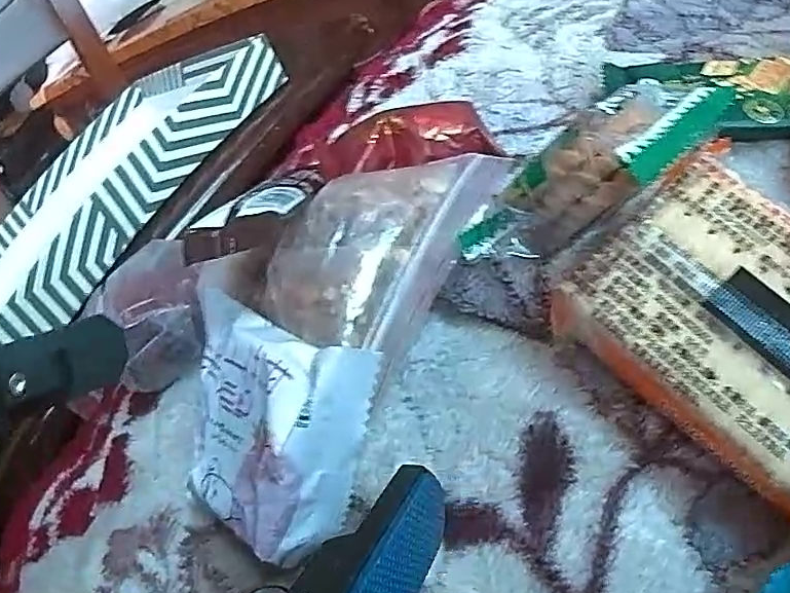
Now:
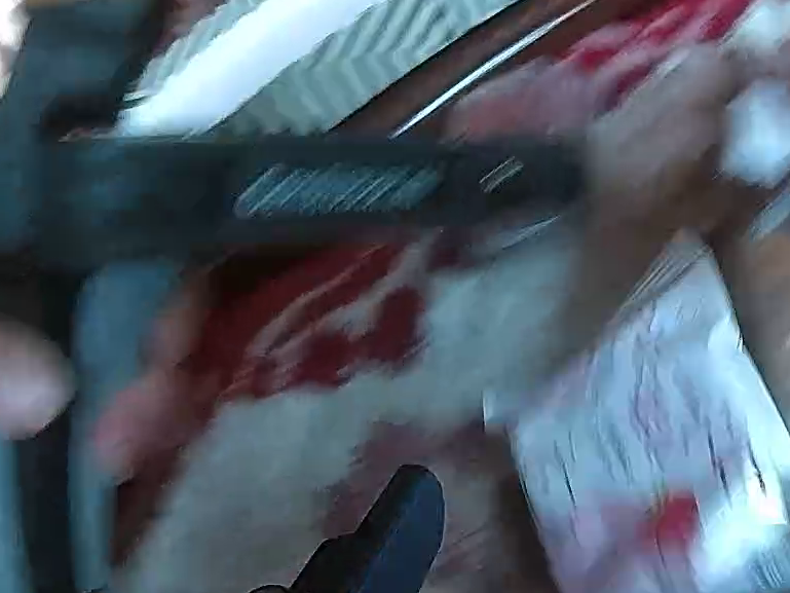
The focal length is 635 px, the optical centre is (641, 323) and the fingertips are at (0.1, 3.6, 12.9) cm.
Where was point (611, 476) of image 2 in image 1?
[234, 450]
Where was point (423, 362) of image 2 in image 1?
[135, 481]
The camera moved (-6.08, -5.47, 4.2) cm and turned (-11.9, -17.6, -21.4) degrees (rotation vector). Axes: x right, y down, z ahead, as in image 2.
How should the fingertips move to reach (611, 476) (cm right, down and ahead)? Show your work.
Same point in image 1: (234, 450)
Lens distortion: large, but it has little effect on this depth
Without the rotation = (234, 450) rotated by (11.9, 17.6, 21.4) degrees = (474, 208)
Disparity in y = 208 - 476 = -268 px
Pixels from centre = 208 - 323 = -115 px
Depth = (focal length × move down - pixels from centre × move ahead) / disparity = (635 × (-5.47) - (-115) × 4.2) / (-268) = (-3473.45 - (-483)) / (-268) = -2990.45 / (-268) = 11.2 cm
Right of the camera = (x - centre x) × depth / focal length = (611 - 641) × 11.2 / 635 = -0.5 cm
Down from the camera = (y - centre y) × depth / focal length = (476 - 323) × 11.2 / 635 = 2.7 cm
Offset = (right, down, depth) - fingertips = (-0.5, 2.7, 11.2) - (0.1, 3.6, 12.9) = (-0.6, -0.9, -1.7) cm
Between the fingers? maybe
